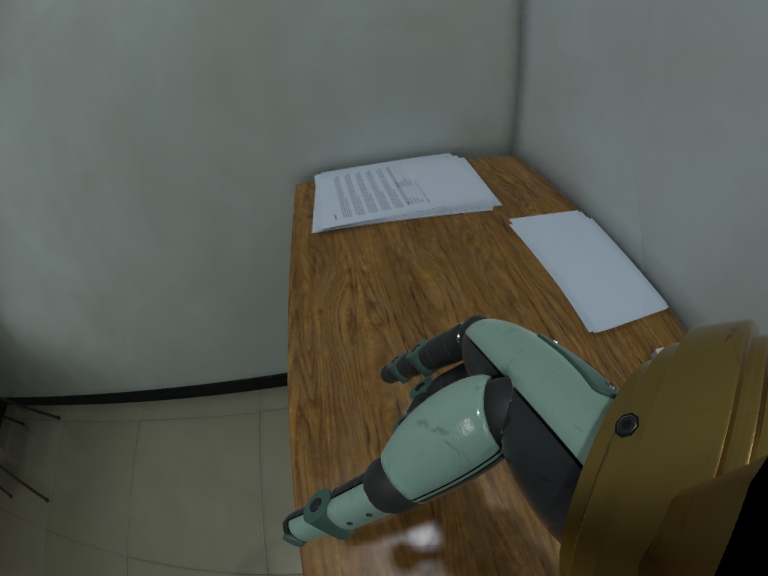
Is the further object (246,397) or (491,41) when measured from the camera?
(246,397)

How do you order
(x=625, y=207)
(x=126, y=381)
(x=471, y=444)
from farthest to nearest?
1. (x=126, y=381)
2. (x=625, y=207)
3. (x=471, y=444)

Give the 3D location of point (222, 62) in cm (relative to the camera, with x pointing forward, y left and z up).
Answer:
(45.4, 29.6, 41.3)

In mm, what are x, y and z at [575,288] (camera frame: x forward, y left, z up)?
(377, -248, -1)

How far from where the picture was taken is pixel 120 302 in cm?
77.1

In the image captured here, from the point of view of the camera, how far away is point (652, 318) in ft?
1.083

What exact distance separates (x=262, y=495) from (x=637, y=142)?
1295 millimetres

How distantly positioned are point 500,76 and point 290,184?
1.668ft

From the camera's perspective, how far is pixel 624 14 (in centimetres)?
25.1

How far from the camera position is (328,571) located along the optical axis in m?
0.191

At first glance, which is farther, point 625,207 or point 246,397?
point 246,397

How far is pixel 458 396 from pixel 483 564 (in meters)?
0.228

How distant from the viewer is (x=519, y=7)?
0.453m

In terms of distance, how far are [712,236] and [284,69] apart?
711mm

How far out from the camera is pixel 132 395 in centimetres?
109.5

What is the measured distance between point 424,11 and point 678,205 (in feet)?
1.742

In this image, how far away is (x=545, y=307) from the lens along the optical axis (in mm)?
364

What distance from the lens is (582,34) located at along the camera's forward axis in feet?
1.139

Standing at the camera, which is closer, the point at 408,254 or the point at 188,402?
the point at 408,254

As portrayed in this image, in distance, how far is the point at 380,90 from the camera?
55.9 centimetres

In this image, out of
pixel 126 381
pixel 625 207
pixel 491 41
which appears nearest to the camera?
pixel 625 207

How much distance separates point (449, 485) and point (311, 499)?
0.175ft

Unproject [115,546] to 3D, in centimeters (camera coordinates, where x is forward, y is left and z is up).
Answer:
(66.6, 102.1, -98.3)
